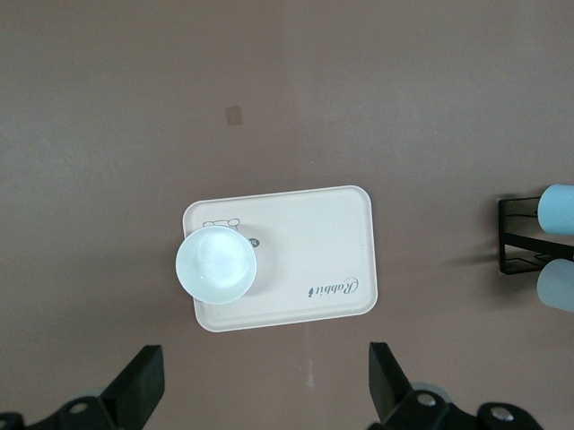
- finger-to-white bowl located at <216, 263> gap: 40.8 centimeters
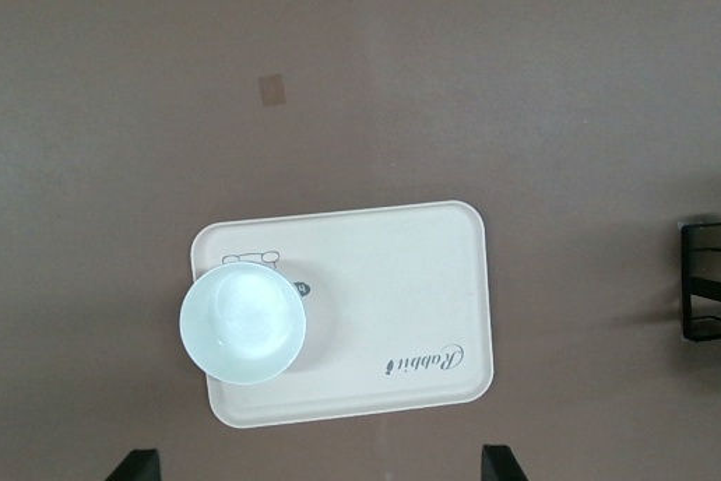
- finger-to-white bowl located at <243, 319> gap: 40.7 centimeters
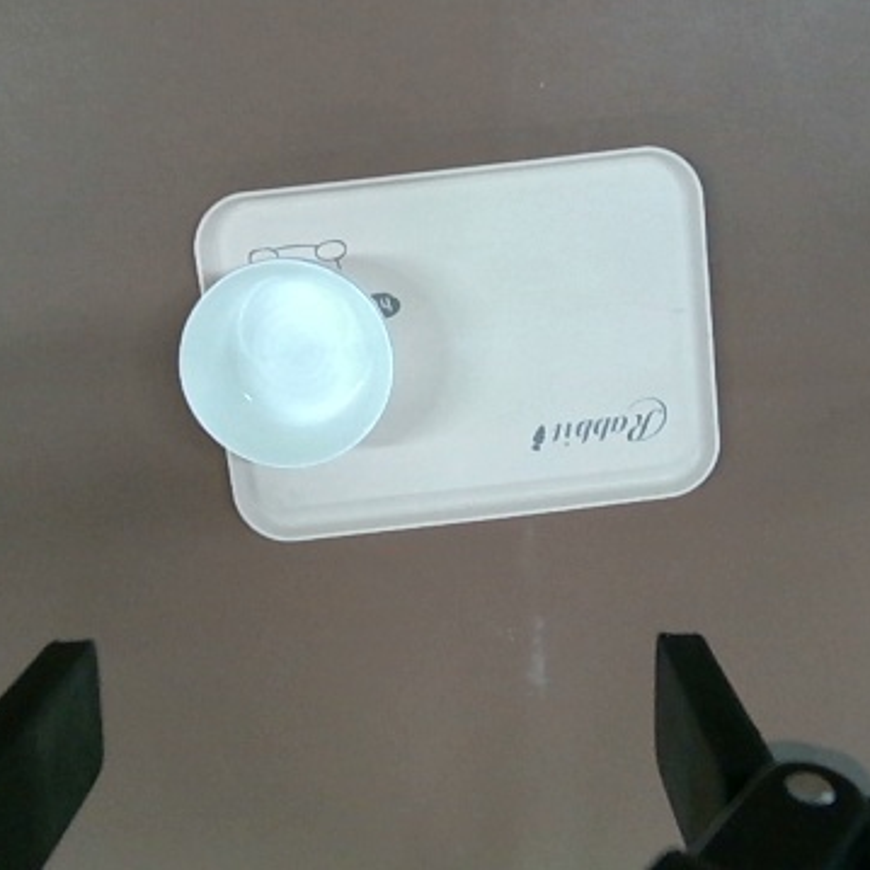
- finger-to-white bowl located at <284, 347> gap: 41.0 centimeters
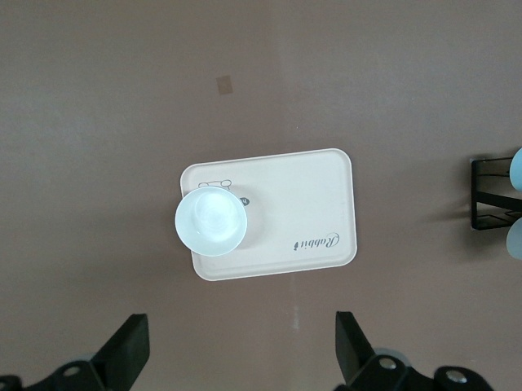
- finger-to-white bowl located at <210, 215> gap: 41.1 centimeters
